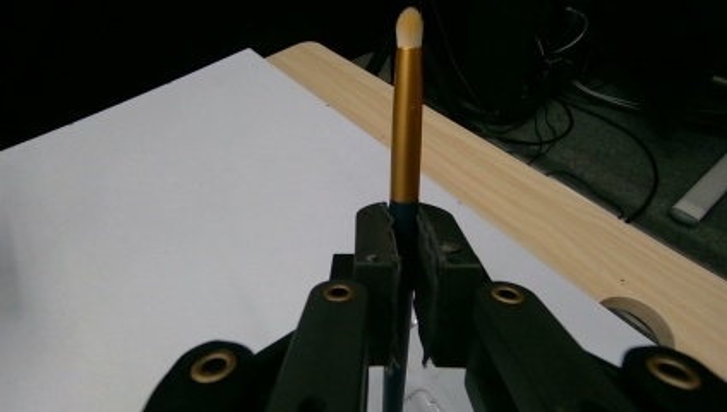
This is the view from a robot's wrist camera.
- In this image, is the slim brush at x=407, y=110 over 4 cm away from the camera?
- yes
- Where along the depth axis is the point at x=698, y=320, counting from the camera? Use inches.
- I'd estimate 10.3 in.
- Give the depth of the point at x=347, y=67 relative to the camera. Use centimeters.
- That's 53.1 cm.
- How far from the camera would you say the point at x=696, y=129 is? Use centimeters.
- Approximately 134.8 cm.
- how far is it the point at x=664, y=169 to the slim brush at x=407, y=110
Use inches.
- 60.4 in or so.
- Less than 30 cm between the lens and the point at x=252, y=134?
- no
